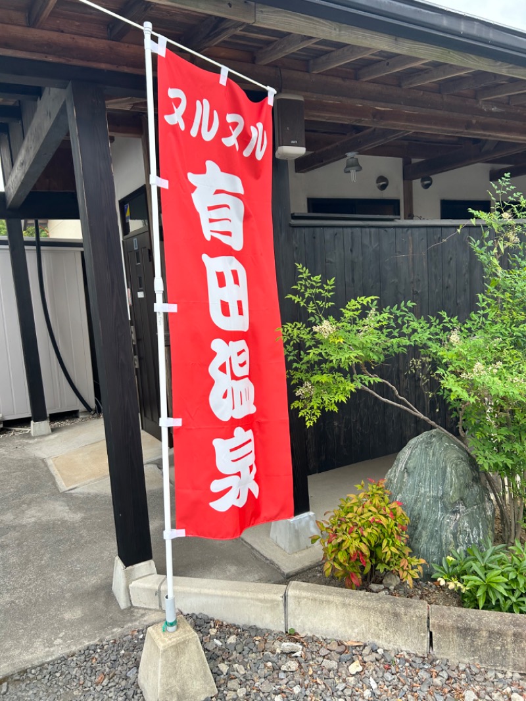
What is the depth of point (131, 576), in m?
3.07
